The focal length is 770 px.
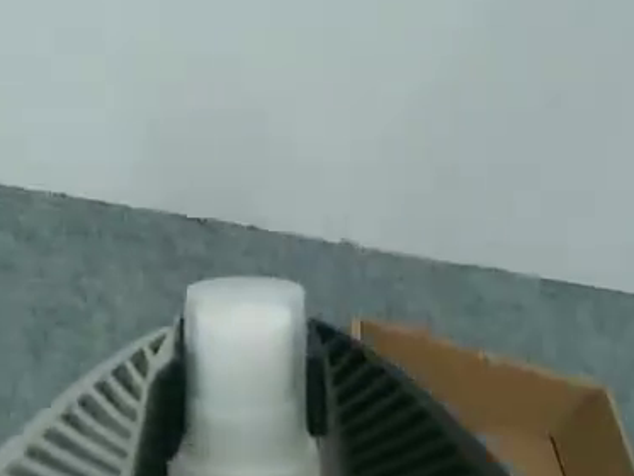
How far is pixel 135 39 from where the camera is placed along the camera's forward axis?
0.484m

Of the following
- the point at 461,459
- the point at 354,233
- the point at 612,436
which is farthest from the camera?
the point at 354,233

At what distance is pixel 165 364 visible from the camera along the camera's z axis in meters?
0.114

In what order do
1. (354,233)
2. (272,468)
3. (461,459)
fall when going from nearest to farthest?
1. (461,459)
2. (272,468)
3. (354,233)

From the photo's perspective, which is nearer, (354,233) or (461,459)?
(461,459)

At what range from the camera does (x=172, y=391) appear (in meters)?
0.116

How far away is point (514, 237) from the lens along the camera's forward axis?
646 millimetres

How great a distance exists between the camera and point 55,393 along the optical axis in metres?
0.394

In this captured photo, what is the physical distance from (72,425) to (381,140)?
48.2cm

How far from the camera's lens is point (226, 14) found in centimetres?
48.3

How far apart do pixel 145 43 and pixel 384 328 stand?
235mm

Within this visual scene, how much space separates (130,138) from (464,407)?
28.6cm

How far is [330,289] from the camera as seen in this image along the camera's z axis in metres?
0.549

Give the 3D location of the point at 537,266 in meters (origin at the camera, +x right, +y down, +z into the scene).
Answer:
(0.191, 0.024, 0.671)

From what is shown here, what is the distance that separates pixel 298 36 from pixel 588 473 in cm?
32.1

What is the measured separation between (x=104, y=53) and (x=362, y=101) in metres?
0.178

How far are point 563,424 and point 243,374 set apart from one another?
0.415 m

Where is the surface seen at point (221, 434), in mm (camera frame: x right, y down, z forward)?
(-15, 31, 122)

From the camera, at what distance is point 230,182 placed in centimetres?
56.5

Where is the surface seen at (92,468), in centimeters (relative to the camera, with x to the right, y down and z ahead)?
(-2.6, 2.7, 9.0)

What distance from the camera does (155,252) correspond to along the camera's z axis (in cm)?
51.2

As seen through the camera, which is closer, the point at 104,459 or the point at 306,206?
the point at 104,459

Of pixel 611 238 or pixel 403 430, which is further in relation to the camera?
pixel 611 238
